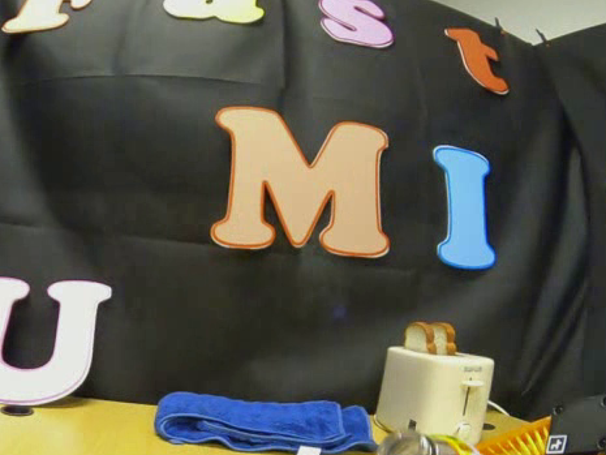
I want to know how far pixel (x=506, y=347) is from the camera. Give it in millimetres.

873

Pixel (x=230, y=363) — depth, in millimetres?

735

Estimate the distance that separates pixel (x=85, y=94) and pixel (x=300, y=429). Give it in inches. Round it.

34

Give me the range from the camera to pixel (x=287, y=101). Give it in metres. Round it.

0.88

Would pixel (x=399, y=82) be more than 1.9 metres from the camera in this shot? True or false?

False

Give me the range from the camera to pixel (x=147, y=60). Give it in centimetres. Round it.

85

